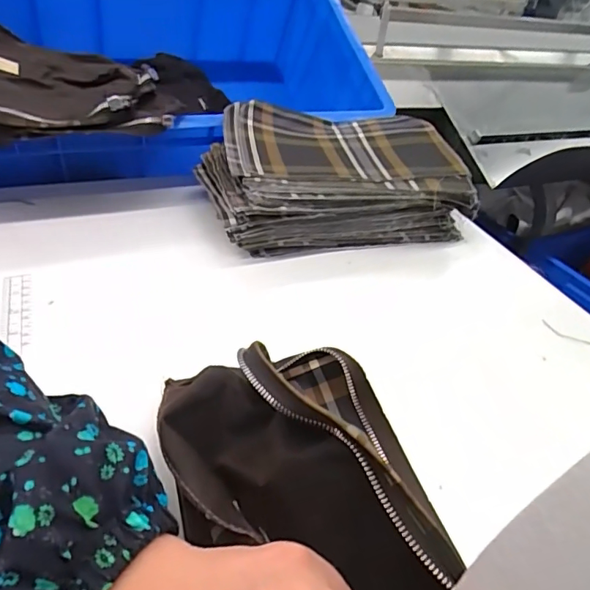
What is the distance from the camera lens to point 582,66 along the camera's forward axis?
4.424ft

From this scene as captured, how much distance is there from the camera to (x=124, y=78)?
1.771ft

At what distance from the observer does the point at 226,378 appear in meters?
0.319

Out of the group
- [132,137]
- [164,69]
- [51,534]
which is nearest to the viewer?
[51,534]

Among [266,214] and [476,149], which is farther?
[476,149]

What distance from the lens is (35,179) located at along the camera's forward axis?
21.24 inches

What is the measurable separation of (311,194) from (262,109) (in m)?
0.160

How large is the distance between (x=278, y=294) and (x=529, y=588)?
388 mm

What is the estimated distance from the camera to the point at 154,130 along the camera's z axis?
506 mm

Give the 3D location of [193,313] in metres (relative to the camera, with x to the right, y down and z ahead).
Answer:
(-0.098, 0.018, 0.465)

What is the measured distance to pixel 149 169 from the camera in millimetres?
588

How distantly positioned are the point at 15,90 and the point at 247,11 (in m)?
0.494

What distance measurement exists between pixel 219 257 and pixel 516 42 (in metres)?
1.157

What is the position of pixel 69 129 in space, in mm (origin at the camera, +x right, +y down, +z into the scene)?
(-217, -159, 463)

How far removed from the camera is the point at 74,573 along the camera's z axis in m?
0.183

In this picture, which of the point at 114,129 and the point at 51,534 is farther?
the point at 114,129

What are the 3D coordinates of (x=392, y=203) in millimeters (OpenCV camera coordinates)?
(104, -97, 509)

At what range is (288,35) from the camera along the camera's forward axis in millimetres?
861

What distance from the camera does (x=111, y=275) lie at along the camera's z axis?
0.454 metres

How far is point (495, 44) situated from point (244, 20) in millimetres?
704

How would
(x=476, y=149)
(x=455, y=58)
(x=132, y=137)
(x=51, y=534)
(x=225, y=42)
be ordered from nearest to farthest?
1. (x=51, y=534)
2. (x=132, y=137)
3. (x=225, y=42)
4. (x=476, y=149)
5. (x=455, y=58)

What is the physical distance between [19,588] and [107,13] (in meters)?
0.834

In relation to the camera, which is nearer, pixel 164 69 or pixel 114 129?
pixel 114 129
